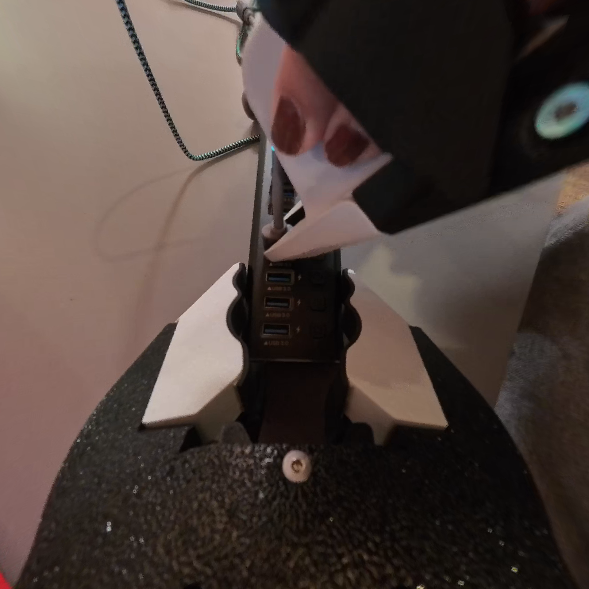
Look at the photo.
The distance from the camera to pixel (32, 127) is 19 centimetres.
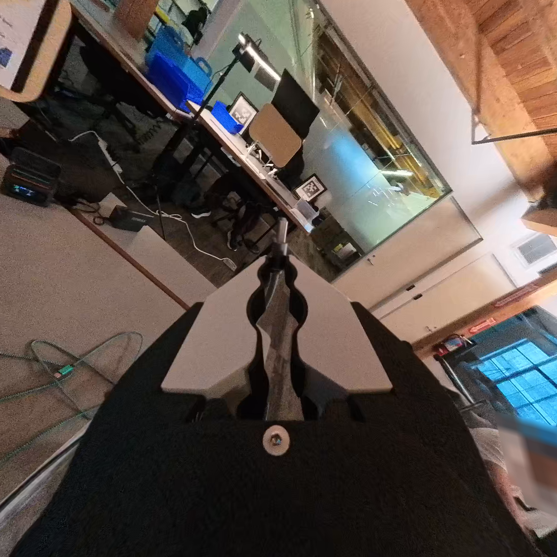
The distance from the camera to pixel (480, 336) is 491 centimetres.
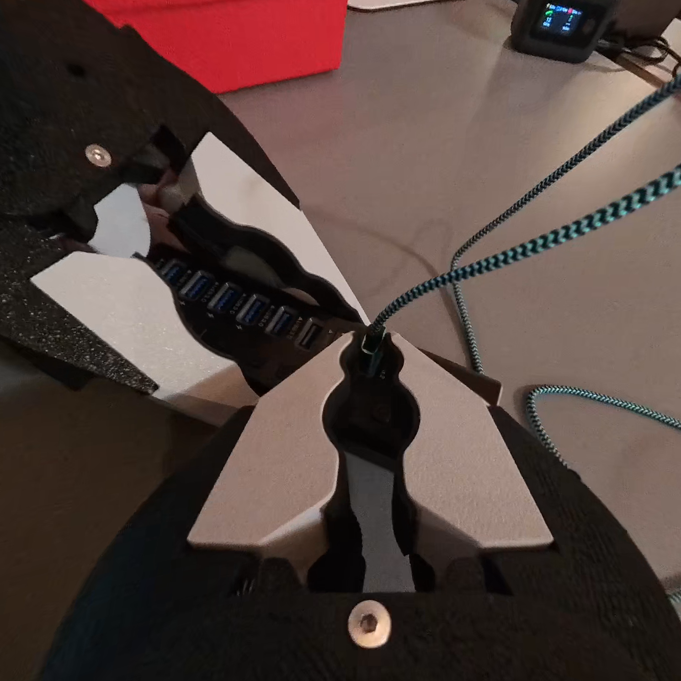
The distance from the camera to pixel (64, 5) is 12 centimetres.
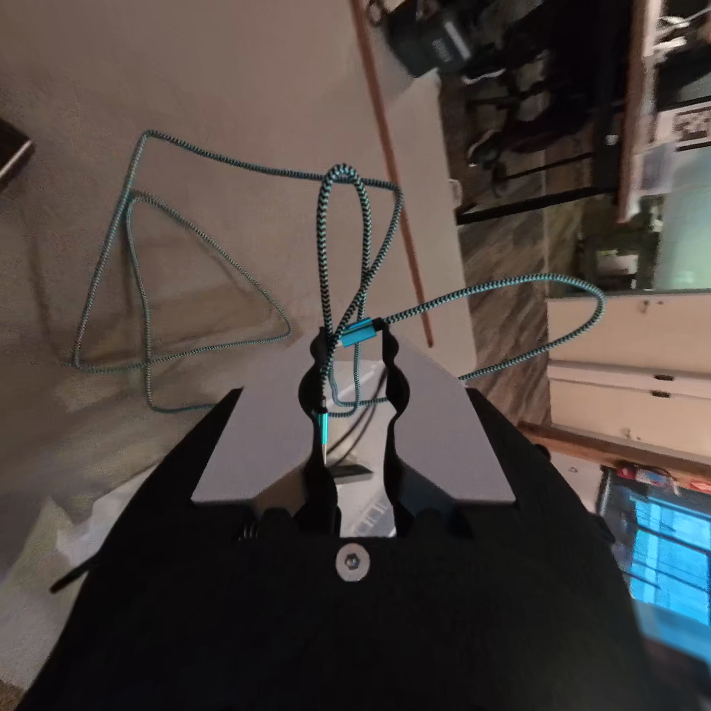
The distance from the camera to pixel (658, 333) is 318 centimetres.
